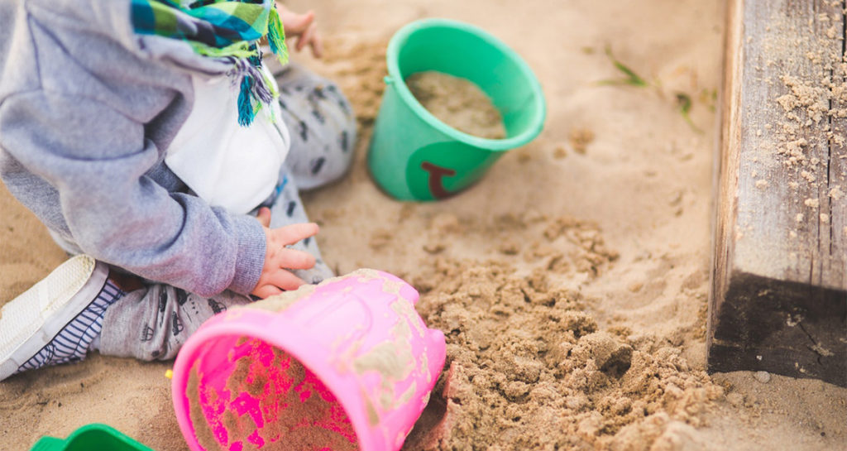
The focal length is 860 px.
Prompt: What depth does the camera see the striped sock at?
Response: 75.4 cm.

Prompt: Out of the white t-shirt and the spot at (441, 269), which is closer in?
Response: The white t-shirt.

Prompt: Estimate the distance from the camera to the green bucket at (432, 141).
Response: 85.3 cm.

Prompt: From where this photo was taken, how far away is the green bucket rim at (437, 122)?
Response: 82.9 cm.

